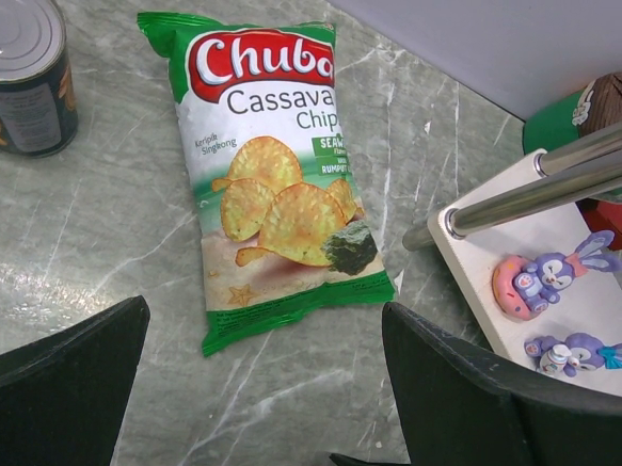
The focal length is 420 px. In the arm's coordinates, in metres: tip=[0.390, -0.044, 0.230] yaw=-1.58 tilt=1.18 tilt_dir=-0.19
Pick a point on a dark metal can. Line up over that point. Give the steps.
Dark metal can: pixel (14, 69)
Where the gripper would land: (168, 341)
Gap right in the image ~ -0.114 m
Gap up in the image ~ 0.142 m
Image right, in the arm's axes = (cos(yaw), sin(yaw)) = (cos(-1.58), sin(-1.58)) = (-0.009, -1.000)
Image up, in the arm's axes = (-sin(yaw), cos(yaw)) = (1.000, -0.009)
Move = gap right * image right + gap up * image up = -0.114 * (-0.009, -1.000) + 0.142 * (1.000, -0.009) = (0.143, 0.113) m
Target = tip + move = (0.390, -0.044) + (0.143, 0.113) = (0.533, 0.069) m
Distance to move = sqrt(0.143**2 + 0.113**2) = 0.182 m
Already lined up (within 0.02 m)? 0.182 >= 0.02, so no
